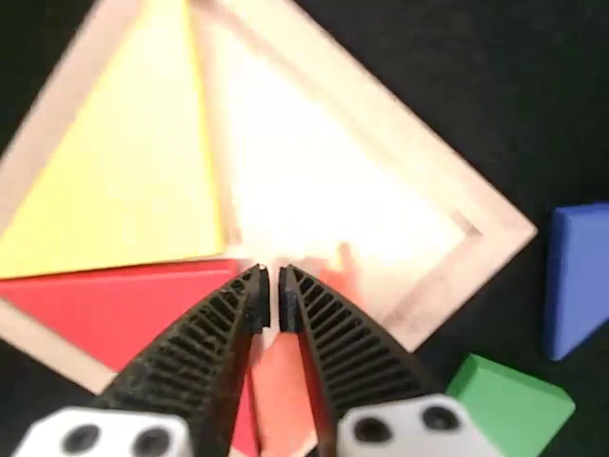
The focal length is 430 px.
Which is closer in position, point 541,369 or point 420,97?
point 420,97

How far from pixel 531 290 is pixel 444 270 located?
0.030m

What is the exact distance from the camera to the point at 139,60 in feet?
0.353

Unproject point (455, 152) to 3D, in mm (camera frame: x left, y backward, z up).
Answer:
(-43, -120, 19)

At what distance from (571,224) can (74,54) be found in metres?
0.136

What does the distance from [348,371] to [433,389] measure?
17 mm

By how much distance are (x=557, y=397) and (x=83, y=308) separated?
145 mm

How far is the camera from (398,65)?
113mm

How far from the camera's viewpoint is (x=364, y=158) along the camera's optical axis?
118mm

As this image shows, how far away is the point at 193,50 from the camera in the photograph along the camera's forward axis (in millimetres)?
109

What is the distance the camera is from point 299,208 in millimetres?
123

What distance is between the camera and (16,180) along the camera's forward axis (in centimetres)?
11.6

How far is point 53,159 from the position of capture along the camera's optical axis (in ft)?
0.375

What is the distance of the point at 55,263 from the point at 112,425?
6.5 cm

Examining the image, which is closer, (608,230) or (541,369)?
(608,230)

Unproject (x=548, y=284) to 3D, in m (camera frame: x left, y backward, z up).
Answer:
(-0.075, -0.130, -0.019)

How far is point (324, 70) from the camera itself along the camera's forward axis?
10.9 centimetres

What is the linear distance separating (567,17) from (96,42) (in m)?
0.119

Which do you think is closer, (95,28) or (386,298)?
(95,28)

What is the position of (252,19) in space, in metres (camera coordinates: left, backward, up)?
(0.011, -0.105, 0.049)

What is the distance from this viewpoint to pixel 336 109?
0.375ft
